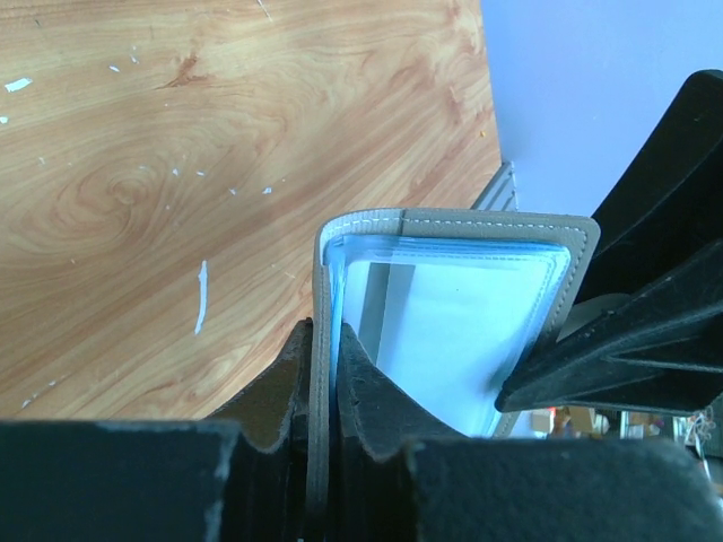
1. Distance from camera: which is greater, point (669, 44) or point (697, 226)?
point (669, 44)
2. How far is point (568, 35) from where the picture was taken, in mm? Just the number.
624
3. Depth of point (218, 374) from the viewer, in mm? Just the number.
227
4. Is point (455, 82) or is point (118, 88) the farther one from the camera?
point (455, 82)
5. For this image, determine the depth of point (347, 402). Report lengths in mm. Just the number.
87
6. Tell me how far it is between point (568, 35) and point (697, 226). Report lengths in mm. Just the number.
549
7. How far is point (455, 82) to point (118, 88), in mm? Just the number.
409
